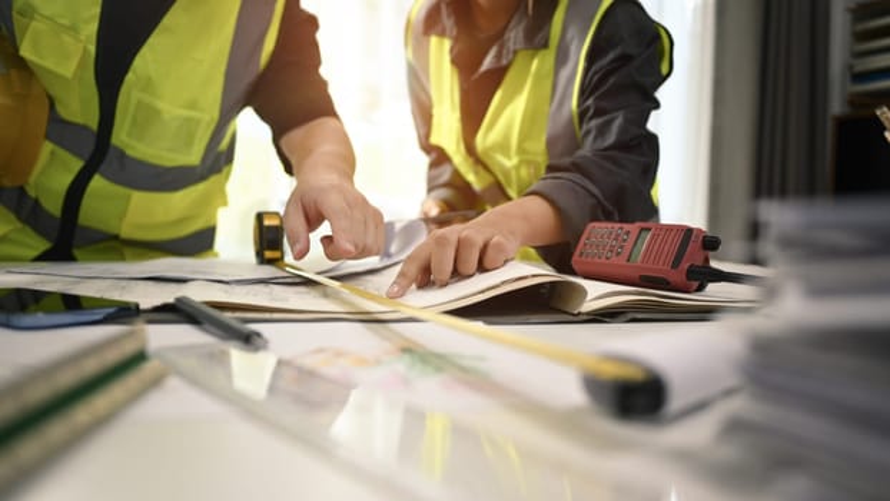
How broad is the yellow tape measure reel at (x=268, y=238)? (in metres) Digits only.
0.041
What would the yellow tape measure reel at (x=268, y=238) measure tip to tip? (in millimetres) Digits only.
69
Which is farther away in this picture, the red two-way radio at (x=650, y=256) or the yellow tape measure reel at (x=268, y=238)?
yellow tape measure reel
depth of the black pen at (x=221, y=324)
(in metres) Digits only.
0.677
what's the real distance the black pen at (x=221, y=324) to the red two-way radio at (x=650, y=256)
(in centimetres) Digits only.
47.6
